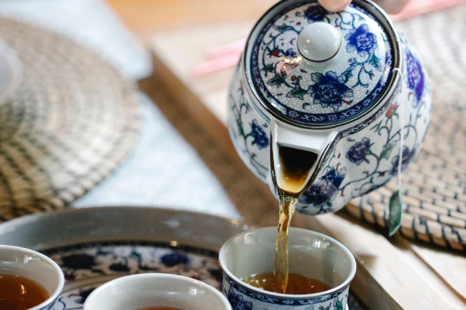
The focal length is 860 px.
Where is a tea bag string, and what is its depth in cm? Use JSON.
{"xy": [401, 126], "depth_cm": 44.9}
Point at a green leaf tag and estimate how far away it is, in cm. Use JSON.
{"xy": [395, 212], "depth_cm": 49.8}
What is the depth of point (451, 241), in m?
0.490
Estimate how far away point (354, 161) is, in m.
0.448
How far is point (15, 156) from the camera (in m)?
0.578
